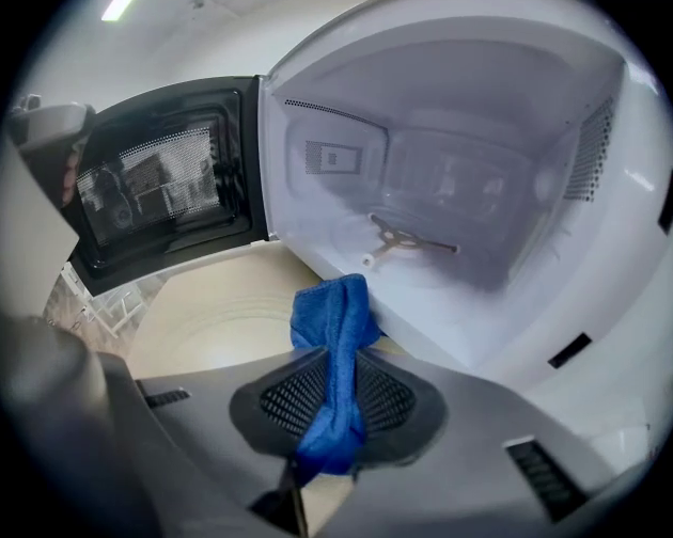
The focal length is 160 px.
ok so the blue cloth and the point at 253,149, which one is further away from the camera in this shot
I think the point at 253,149.
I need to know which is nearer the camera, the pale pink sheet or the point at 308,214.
I can't tell, because I don't see any pale pink sheet.
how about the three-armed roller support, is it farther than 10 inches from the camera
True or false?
false
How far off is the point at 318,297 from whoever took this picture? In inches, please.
Roughly 4.9 inches.
